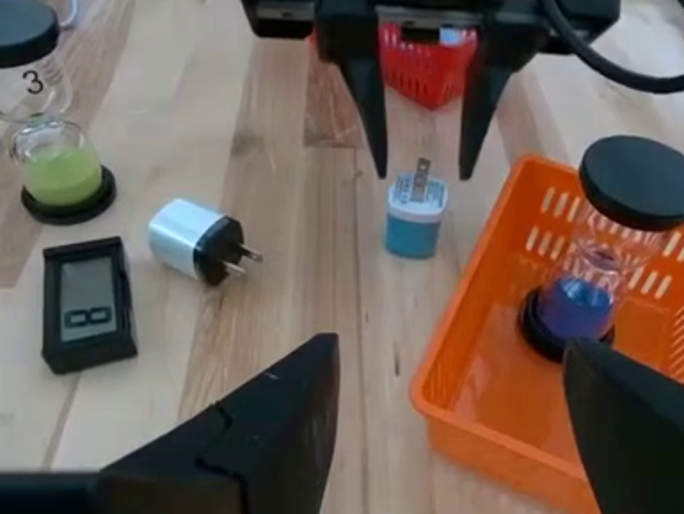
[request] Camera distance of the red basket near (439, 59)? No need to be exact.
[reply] 36 cm.
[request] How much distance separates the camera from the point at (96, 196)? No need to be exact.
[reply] It's 32 cm away.
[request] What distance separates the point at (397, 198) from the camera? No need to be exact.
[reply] Close to 29 cm.
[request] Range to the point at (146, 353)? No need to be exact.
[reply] About 27 cm from the camera.
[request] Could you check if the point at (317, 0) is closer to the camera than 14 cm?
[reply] no
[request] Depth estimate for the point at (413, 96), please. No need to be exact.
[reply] I'd estimate 40 cm.
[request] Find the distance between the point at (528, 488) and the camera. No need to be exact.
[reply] Depth: 22 cm.
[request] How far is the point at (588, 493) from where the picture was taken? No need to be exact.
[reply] That's 20 cm.
